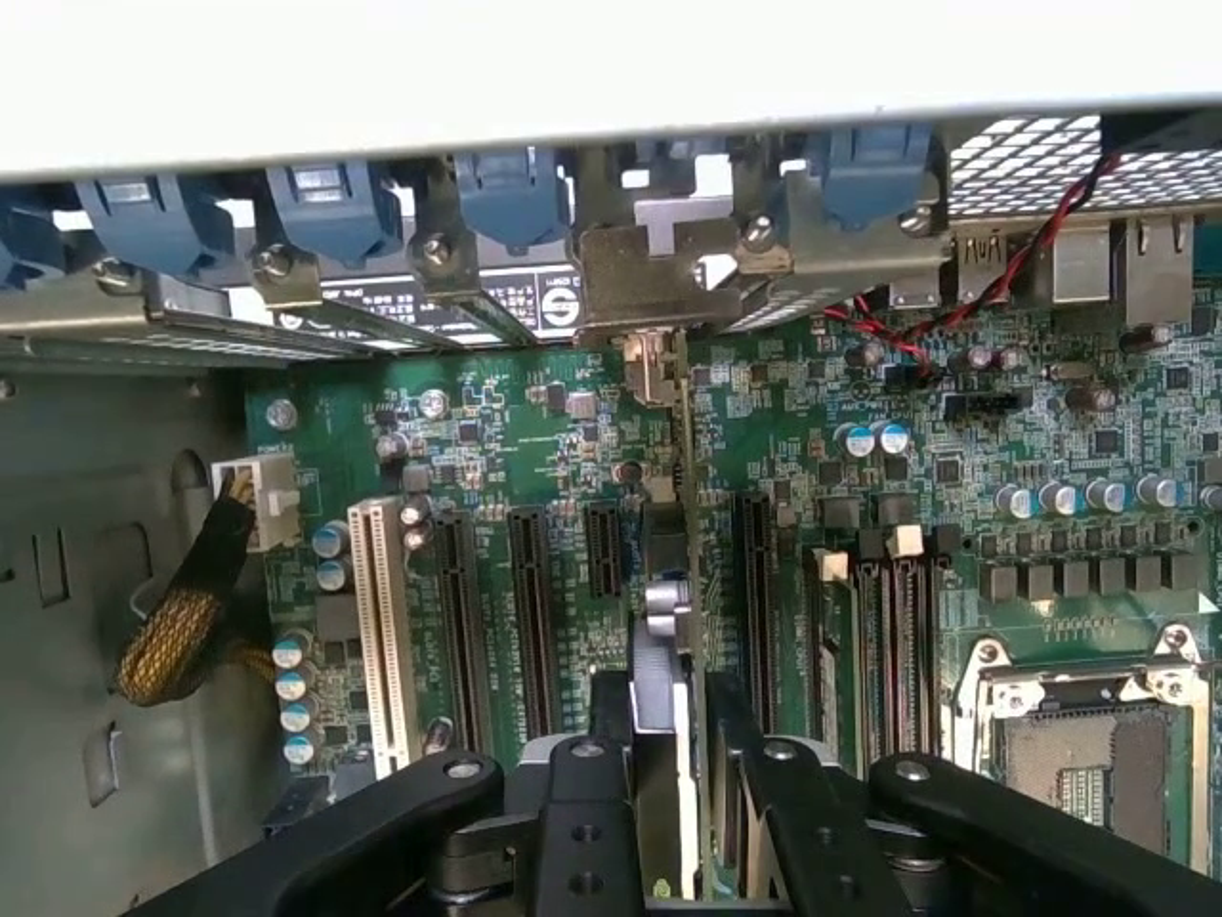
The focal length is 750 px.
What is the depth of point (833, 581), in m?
0.201
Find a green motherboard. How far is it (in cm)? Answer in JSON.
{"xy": [898, 411], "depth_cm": 20.8}
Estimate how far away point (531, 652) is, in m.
0.209
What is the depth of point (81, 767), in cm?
14.5
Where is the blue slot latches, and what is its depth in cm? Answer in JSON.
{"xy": [506, 190], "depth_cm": 8.0}
